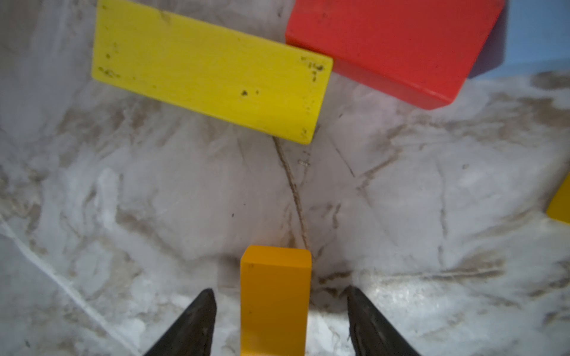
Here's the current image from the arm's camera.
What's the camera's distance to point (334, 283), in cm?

Its depth is about 9.8 centimeters.

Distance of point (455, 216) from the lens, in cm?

Close to 8.7 centimeters.

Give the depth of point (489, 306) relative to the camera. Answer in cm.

I'd estimate 9.1 centimeters.

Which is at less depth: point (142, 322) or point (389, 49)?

point (389, 49)

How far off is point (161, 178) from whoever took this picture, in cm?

10.0 centimeters, roughly.

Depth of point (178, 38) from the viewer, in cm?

That's 7.6 centimeters.

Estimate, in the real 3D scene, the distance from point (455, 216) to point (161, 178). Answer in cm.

Close to 13.7 centimeters.

